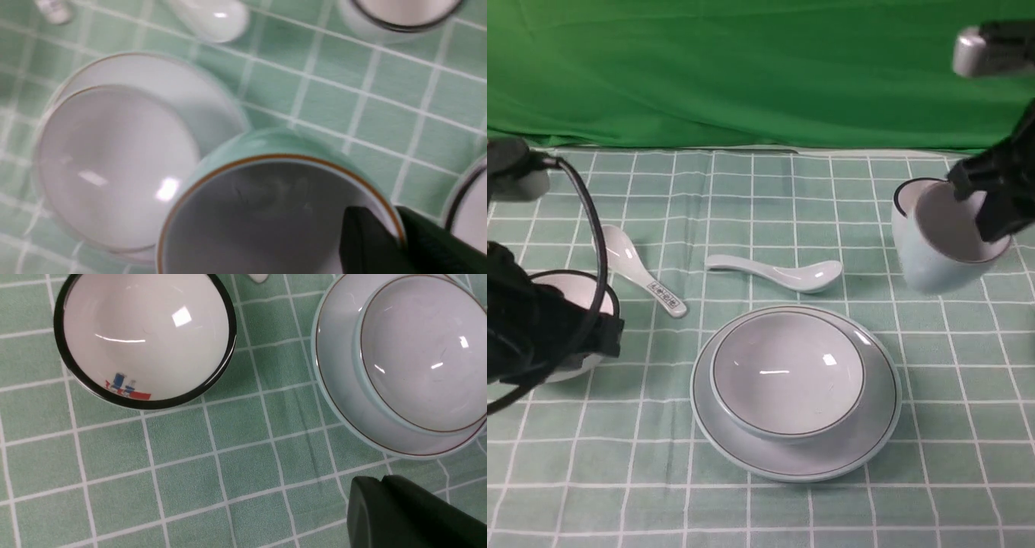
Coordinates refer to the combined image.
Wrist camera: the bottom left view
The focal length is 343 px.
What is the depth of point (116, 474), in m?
0.26
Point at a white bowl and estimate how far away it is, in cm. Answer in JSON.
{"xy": [144, 331], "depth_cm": 25.4}
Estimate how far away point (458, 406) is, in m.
0.28
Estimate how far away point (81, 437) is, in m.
0.26
